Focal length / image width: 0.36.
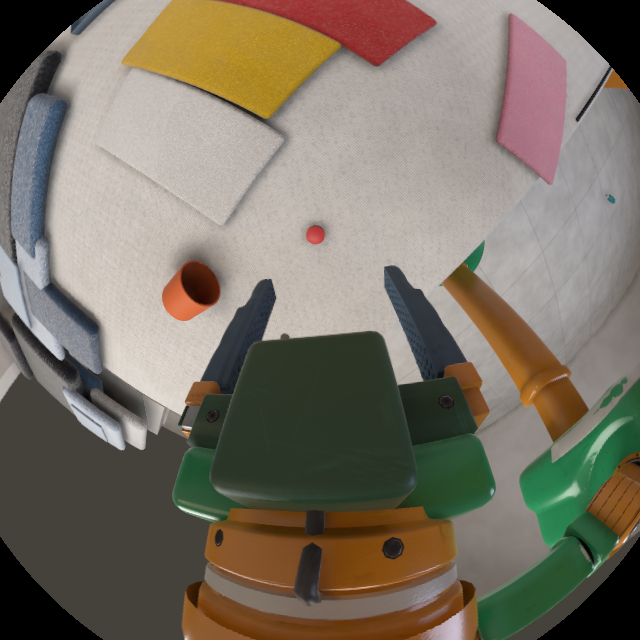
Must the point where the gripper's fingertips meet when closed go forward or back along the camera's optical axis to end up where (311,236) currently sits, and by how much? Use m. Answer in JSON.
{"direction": "forward", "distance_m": 0.110}

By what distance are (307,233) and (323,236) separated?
0.067ft

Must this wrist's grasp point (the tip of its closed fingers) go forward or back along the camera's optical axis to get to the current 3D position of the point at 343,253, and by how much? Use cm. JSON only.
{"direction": "forward", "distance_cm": 13.4}

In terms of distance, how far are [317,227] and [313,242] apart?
2.0 centimetres

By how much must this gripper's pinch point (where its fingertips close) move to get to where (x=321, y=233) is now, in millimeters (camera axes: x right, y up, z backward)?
(-4, 80, -110)

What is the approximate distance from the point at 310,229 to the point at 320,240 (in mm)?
19

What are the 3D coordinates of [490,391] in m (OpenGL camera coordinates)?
(1.569, -0.658, -1.672)

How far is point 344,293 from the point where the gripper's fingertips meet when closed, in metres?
0.172

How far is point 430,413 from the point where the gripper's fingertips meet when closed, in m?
0.127

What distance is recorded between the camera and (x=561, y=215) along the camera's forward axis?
0.760 m

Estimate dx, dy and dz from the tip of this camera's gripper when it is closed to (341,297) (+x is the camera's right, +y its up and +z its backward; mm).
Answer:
(25, 6, -173)

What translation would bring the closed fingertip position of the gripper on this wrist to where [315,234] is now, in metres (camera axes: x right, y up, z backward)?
(-0.012, 0.078, -0.108)

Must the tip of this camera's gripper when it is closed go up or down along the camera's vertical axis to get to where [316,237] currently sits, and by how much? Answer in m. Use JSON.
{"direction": "up", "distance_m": 0.075}

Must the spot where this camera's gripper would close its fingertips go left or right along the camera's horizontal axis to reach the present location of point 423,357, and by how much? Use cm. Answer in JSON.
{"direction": "right", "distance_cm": 3.8}

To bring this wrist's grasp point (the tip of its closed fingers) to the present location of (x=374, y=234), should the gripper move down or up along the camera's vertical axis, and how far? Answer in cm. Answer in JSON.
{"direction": "up", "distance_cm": 8.4}

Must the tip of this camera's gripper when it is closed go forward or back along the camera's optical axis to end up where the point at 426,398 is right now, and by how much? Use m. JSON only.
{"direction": "back", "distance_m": 0.109}

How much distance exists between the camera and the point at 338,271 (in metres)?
0.316

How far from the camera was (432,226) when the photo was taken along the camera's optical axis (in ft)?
0.891

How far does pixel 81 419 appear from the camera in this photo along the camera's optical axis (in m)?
0.720

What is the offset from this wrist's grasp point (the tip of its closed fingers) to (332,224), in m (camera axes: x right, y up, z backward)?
(0.010, 0.094, -0.112)
